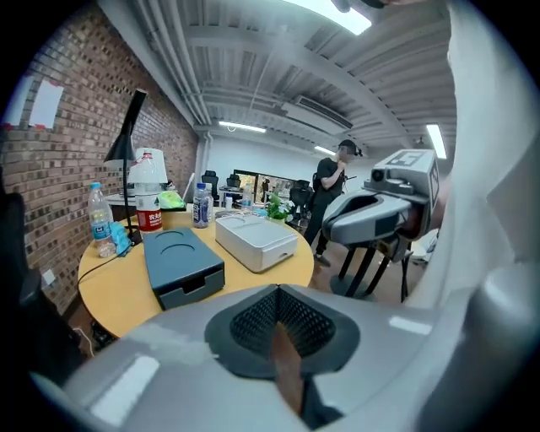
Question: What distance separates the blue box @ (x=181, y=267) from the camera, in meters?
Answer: about 0.210 meters

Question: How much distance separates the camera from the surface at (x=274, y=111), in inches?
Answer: about 80.2 inches

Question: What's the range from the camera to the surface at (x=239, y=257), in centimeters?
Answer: about 36.6 centimeters

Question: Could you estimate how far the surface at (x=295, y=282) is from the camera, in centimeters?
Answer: about 32.4 centimeters

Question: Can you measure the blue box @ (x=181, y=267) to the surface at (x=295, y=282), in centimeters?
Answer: about 27.8 centimeters

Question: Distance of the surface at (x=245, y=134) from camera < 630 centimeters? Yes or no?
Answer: yes

